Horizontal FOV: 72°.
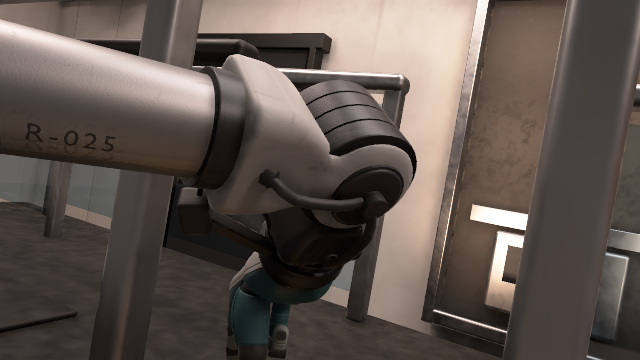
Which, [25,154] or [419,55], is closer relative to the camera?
[25,154]

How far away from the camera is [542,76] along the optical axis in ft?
7.018

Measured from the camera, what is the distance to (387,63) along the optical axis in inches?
102.24

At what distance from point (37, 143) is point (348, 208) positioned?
0.471 feet

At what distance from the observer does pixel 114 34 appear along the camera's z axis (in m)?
3.797

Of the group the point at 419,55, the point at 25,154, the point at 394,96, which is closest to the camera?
the point at 25,154

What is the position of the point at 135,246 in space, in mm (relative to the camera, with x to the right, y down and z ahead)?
(-208, 75, 499)

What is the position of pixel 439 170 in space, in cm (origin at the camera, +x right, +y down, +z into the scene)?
(65.1, -5.2, 241.3)

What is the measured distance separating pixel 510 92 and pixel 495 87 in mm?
77

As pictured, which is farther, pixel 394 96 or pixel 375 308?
pixel 375 308

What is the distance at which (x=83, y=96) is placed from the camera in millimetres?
172

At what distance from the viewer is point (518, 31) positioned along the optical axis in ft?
7.230

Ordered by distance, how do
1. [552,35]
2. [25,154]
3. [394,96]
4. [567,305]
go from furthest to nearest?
[552,35] > [394,96] > [567,305] > [25,154]

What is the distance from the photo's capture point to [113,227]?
51.0 cm

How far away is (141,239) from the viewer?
502 mm

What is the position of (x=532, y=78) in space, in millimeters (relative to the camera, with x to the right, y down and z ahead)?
(1036, -495, 2160)

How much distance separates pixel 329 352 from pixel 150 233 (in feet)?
1.902

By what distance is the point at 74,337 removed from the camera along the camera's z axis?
819 mm

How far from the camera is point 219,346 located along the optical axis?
88.8cm

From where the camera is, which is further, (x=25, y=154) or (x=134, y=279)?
(x=134, y=279)

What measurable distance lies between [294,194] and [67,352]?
2.438ft

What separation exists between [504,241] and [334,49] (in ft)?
4.963

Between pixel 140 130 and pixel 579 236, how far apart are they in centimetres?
27.4
